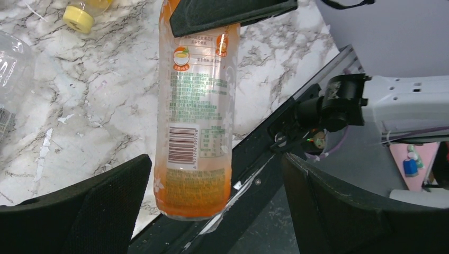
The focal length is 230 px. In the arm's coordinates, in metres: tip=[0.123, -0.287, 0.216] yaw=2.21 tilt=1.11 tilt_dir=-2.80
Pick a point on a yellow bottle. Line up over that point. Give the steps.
Yellow bottle: pixel (78, 15)
Going straight down, the gripper lands at: (203, 159)
Error right in the image ≈ -0.094 m
Error up in the image ≈ 0.173 m
Image right, in the arm's axes = (cos(yaw), sin(yaw)) = (cos(2.21), sin(2.21)) = (-0.597, 0.803)
Image up, in the arm's axes = (-sin(yaw), cos(yaw)) = (-0.803, -0.597)
Move = error right × image right + error up × image up = -0.094 × (-0.597, 0.803) + 0.173 × (-0.803, -0.597) = (-0.083, -0.179) m
New position = tip + move = (0.123, -0.287) + (-0.083, -0.179) = (0.040, -0.466) m
Distance to move = √((-0.083)² + (-0.179)²) = 0.197 m
Lined up before the move (within 0.02 m)? 0.197 ≥ 0.02, so no
